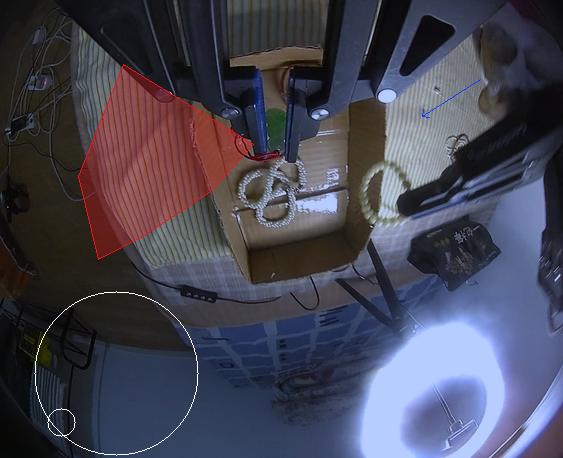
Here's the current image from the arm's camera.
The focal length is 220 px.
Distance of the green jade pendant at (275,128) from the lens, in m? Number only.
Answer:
0.123
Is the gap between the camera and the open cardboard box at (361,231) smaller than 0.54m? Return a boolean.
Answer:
true
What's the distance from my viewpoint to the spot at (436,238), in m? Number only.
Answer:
0.386
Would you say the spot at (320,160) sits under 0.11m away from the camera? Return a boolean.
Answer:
false
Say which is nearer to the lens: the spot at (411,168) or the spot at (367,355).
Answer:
spot at (411,168)
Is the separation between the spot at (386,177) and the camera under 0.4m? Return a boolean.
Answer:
true
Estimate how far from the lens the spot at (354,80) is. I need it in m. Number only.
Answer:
0.060
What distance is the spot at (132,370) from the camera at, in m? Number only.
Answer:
1.060
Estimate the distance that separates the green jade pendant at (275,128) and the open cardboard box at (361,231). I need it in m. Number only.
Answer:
0.214
